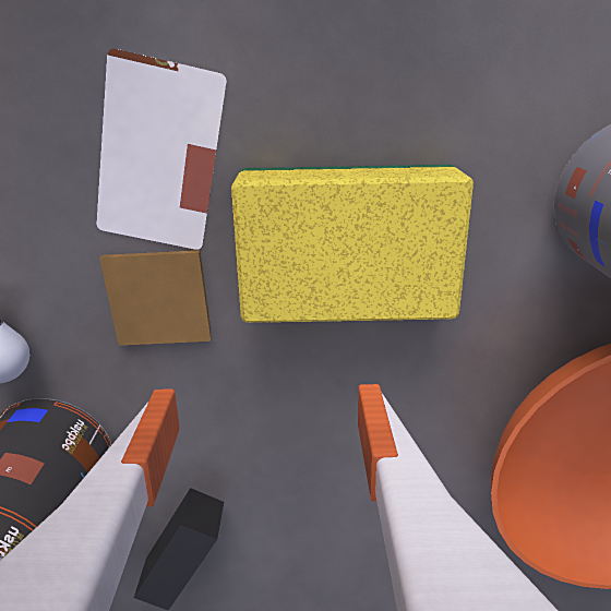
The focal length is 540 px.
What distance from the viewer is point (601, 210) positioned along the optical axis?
226 mm

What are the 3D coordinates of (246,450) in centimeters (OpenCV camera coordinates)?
(-3.7, 8.9, 33.6)

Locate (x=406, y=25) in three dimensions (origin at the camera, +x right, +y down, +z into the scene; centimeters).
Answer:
(4.5, -12.4, 24.1)

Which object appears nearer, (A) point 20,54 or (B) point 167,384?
(A) point 20,54

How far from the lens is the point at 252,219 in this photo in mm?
243

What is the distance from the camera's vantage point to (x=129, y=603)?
39.2 cm

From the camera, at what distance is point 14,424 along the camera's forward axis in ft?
0.958

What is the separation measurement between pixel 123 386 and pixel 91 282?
0.217ft

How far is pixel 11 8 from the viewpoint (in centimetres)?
23.8

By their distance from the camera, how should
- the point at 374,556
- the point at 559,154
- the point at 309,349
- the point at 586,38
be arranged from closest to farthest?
the point at 586,38 → the point at 559,154 → the point at 309,349 → the point at 374,556

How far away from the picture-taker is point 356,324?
30.1 cm

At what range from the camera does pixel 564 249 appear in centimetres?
28.4

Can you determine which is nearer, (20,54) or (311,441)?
(20,54)

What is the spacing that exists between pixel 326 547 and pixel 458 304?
0.206 metres

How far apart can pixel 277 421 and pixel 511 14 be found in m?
0.242

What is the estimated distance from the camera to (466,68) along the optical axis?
0.814 ft

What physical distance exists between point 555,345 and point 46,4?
305mm

